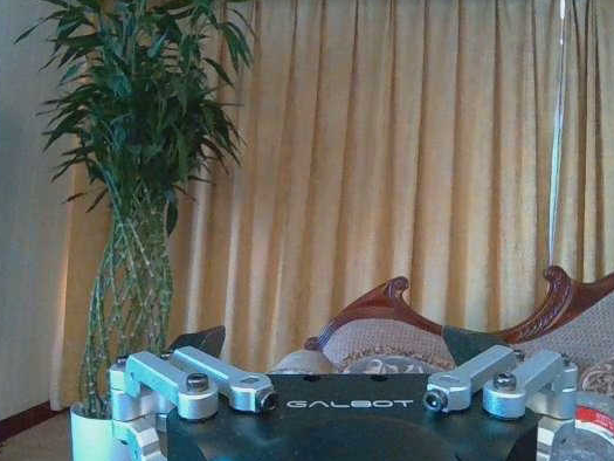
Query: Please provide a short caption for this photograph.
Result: Robot gripper in a furnished room
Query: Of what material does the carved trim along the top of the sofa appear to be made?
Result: Dark, polished wood
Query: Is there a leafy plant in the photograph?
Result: Yes, a tall leafy plant stands on the left side.
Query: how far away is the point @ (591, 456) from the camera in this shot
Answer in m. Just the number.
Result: 0.30
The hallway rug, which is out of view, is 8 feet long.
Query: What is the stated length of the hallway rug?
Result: The hallway rug is stated to be 8 feet long.
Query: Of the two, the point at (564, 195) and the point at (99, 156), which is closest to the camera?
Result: point at (99, 156)
